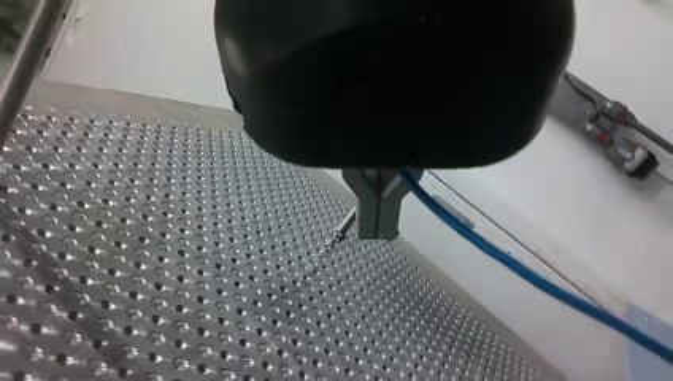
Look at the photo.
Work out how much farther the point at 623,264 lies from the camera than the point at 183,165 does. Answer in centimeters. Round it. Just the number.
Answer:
74
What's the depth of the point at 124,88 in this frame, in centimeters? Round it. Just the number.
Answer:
144
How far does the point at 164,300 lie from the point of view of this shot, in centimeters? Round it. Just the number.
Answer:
30
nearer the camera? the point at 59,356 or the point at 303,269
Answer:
point at 59,356
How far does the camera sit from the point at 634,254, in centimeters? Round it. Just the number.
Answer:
118
